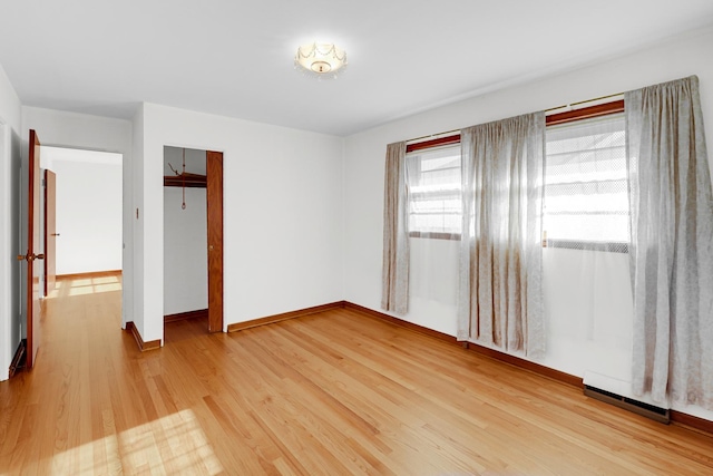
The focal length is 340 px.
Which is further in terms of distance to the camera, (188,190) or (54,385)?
(188,190)

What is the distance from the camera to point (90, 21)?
6.74ft

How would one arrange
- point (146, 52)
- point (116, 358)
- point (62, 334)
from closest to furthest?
point (146, 52) → point (116, 358) → point (62, 334)

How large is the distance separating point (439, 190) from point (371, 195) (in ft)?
3.85

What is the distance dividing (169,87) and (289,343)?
108 inches

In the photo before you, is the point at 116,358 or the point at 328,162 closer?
the point at 116,358

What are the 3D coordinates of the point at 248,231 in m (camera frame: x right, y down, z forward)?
(-1.33, -0.08, 4.24)

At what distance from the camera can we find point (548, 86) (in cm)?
288

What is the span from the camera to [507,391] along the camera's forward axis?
2697 mm

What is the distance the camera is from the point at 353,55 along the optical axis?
2.50 metres

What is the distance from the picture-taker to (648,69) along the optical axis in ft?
7.83

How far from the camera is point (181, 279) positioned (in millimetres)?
4668

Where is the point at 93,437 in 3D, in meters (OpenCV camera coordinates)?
(-1.62, 1.22, 2.10)

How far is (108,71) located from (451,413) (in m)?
3.71

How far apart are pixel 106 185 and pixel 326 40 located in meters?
7.89

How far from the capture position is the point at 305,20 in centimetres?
206

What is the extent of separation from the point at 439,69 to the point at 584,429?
2781 millimetres

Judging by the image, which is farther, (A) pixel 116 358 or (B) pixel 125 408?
(A) pixel 116 358

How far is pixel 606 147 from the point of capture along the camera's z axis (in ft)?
8.41

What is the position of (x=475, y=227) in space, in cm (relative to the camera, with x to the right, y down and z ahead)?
(117, -10, 338)

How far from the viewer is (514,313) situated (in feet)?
10.0

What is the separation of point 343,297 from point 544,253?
3.05 meters

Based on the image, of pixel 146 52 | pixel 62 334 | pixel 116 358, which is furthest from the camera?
pixel 62 334
